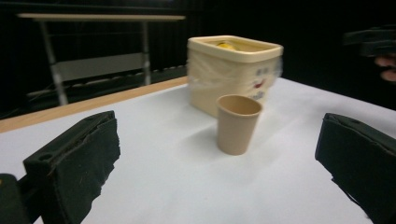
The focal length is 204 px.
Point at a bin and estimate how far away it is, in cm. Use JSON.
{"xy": [233, 70], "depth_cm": 36.7}
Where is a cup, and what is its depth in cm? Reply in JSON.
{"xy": [237, 123], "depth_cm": 29.8}
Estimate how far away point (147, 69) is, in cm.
200.8
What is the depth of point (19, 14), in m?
1.045
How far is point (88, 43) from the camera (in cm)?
181.3
